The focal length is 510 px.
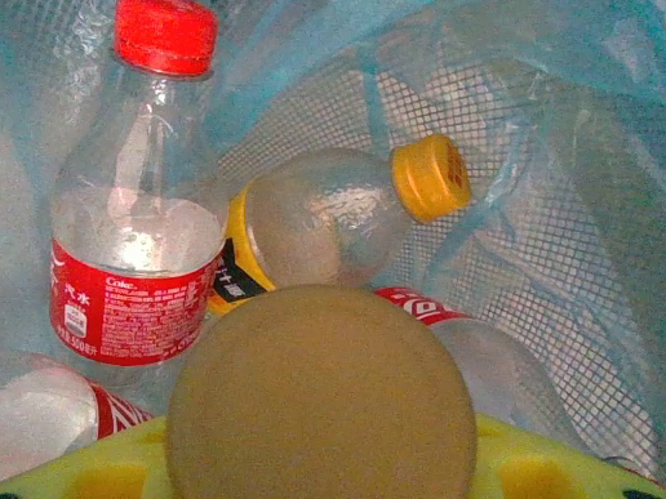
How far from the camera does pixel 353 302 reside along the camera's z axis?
0.223 ft

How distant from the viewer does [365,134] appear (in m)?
0.208

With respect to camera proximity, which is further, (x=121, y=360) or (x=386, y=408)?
(x=121, y=360)

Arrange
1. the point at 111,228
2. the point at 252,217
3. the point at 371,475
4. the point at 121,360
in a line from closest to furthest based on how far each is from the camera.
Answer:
the point at 371,475 < the point at 111,228 < the point at 121,360 < the point at 252,217

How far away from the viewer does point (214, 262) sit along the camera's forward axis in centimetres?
19.9

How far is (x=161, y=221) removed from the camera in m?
0.172

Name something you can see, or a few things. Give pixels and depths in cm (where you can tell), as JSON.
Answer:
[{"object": "red-capped bottle", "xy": [133, 248], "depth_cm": 16.9}, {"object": "blue-lined bin", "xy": [617, 130]}]

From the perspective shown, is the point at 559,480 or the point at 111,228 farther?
the point at 111,228

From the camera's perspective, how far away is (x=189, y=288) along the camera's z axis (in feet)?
0.612

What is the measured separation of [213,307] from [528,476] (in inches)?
7.18

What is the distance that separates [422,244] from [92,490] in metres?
0.185

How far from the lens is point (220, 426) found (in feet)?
0.187

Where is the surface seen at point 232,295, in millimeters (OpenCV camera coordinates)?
(-44, 21, 222)

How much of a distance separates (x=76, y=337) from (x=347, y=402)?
0.157 m

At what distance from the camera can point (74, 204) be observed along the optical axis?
6.52 inches

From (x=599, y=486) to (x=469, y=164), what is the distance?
145 millimetres

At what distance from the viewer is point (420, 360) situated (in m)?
0.064

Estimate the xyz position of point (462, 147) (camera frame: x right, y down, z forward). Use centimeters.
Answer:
(4.8, -3.8, 19.1)
